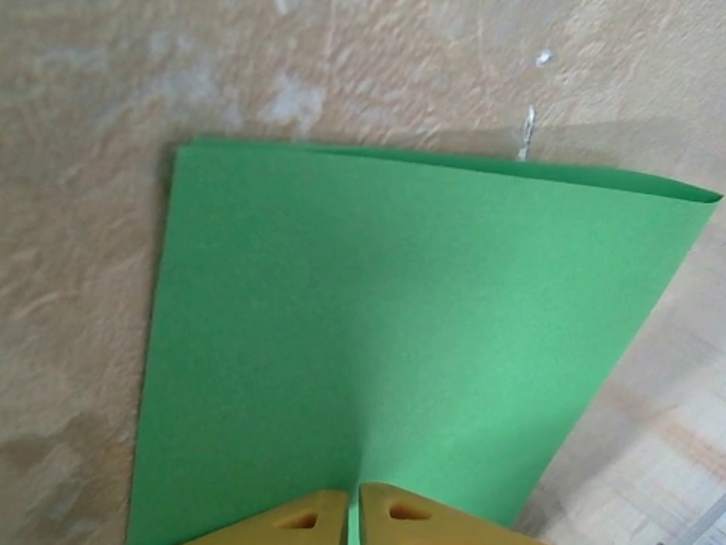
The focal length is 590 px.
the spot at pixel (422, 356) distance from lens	8.3 cm
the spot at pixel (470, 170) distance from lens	7.1 cm
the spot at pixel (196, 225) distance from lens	5.2 cm
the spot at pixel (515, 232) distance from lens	8.1 cm
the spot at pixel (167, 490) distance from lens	6.6 cm
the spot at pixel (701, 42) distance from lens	9.6 cm
